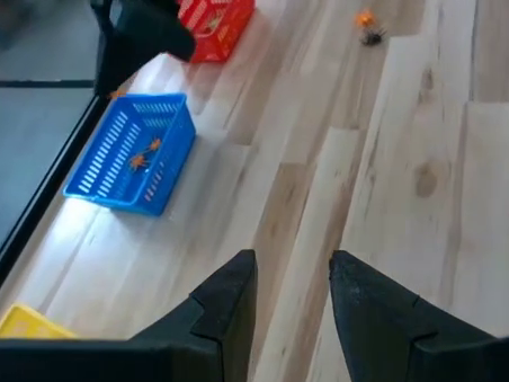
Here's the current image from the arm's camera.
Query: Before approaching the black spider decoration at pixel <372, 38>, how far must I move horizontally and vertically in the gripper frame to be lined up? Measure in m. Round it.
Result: Right 0.12 metres; up 0.10 metres.
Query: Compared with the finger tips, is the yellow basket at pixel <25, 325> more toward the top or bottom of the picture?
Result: Bottom.
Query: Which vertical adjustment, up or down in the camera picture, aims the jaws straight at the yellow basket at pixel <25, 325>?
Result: Down.
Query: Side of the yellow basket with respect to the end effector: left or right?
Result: Left.
